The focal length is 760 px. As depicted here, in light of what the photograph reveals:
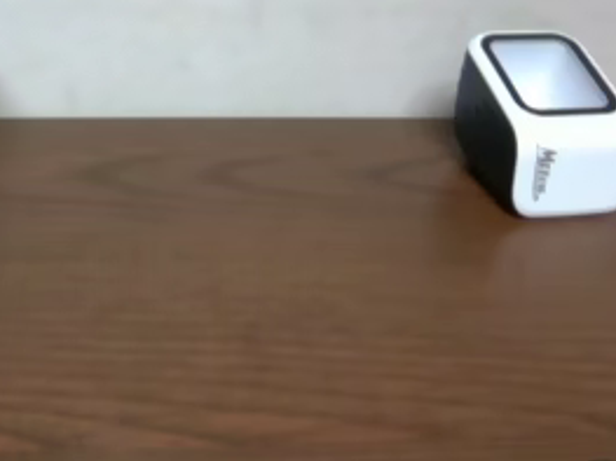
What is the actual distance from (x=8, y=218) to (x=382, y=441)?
27.2 cm

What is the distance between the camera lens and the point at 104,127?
1.923 feet

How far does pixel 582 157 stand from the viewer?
50.6cm

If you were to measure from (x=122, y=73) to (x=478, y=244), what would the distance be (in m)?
0.301

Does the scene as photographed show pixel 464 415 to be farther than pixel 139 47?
No

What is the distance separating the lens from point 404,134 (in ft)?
2.036

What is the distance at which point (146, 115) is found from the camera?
24.00 inches

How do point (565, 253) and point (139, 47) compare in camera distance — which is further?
point (139, 47)

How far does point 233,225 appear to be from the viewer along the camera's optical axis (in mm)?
477

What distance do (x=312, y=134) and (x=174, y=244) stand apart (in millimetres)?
195

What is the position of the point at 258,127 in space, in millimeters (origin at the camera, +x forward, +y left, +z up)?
(608, 41, 82)

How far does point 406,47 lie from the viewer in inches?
24.40

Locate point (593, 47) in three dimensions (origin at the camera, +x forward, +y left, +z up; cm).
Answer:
(65.0, -22.7, 14.8)

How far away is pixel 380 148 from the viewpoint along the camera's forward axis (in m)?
0.595

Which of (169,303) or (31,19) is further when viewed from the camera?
(31,19)

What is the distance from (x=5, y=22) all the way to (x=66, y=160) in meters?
0.122

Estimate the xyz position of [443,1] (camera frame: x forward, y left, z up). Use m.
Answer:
(0.606, -0.102, 0.177)

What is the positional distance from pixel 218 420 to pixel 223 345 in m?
0.050

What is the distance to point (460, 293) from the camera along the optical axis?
437mm

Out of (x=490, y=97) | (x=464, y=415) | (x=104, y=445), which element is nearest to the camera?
(x=104, y=445)

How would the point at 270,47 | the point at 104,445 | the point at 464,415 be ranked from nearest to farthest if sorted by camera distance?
the point at 104,445 → the point at 464,415 → the point at 270,47

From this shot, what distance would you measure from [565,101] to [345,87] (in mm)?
180

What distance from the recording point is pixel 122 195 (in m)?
0.497
